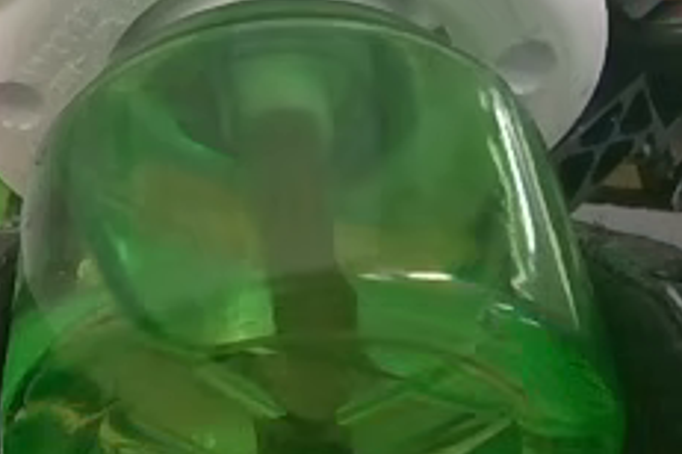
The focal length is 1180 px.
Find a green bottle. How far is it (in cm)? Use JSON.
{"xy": [305, 378], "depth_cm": 7.5}
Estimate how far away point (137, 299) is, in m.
0.074
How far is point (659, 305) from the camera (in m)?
0.075
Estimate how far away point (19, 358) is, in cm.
7.8
